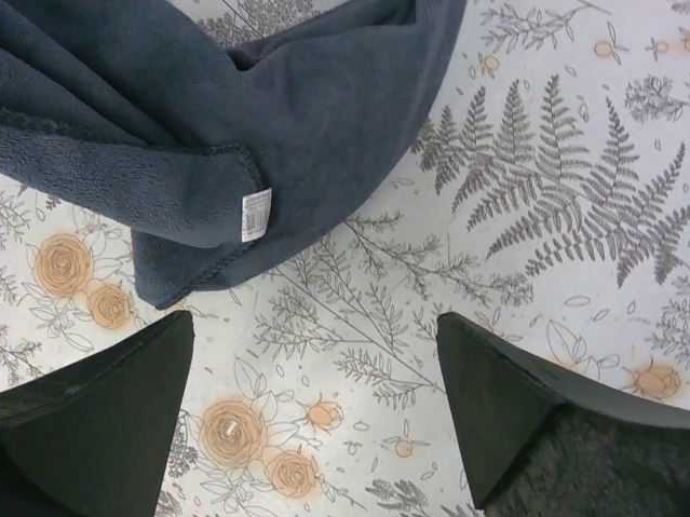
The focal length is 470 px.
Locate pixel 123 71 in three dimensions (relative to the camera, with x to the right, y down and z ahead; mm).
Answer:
(-98, -82, 200)

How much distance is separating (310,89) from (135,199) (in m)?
0.097

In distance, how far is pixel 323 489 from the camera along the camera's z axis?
260 mm

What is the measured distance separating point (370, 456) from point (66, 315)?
0.662 feet

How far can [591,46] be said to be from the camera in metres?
0.252

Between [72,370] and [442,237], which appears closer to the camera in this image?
[72,370]

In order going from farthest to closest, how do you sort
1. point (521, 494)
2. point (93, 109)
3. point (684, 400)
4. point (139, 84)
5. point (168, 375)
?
point (684, 400) → point (139, 84) → point (93, 109) → point (168, 375) → point (521, 494)

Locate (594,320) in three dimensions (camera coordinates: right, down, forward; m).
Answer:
(0.128, 0.032, 0.249)

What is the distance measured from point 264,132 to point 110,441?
0.165m

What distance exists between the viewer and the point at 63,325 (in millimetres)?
278

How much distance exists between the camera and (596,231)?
9.83 inches

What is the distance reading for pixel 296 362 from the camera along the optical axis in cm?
26.3

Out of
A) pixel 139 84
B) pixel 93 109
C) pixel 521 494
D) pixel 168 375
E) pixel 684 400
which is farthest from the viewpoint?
pixel 684 400

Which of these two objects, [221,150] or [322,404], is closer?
[221,150]

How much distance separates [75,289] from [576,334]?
288 mm

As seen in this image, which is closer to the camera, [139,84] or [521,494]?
[521,494]

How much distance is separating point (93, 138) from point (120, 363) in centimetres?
11.3

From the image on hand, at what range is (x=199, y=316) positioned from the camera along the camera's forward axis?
26.9 cm

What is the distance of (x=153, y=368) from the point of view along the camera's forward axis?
0.111 metres

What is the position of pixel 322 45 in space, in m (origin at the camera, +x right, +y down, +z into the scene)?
(-0.011, -0.101, 0.222)

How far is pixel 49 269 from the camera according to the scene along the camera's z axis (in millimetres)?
279

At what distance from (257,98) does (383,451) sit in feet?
0.643

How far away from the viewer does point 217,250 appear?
238 mm
